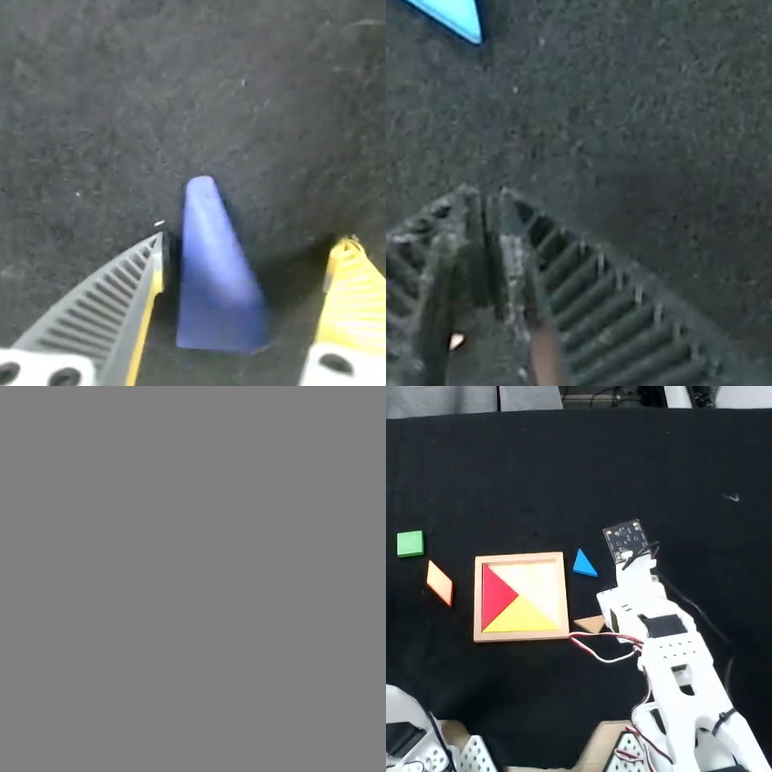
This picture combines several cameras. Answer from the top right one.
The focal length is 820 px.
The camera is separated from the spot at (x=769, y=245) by 6.5 inches.
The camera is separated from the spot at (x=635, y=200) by 6.4 inches.
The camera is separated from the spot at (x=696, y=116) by 6.5 inches.
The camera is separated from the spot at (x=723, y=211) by 6.5 inches.
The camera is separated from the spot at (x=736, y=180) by 6.5 inches.
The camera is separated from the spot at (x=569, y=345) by 4.0 inches.
